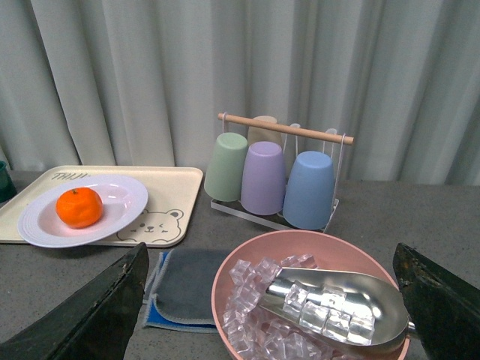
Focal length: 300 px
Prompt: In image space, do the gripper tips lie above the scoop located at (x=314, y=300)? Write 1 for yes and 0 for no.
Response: 1

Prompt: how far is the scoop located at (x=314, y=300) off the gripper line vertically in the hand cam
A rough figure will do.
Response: 0.20 meters down

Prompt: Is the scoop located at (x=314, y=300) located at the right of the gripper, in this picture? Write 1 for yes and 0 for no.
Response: 1

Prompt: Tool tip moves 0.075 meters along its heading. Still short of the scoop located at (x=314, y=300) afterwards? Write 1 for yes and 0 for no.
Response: 1

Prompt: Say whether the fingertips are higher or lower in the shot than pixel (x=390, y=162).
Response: lower

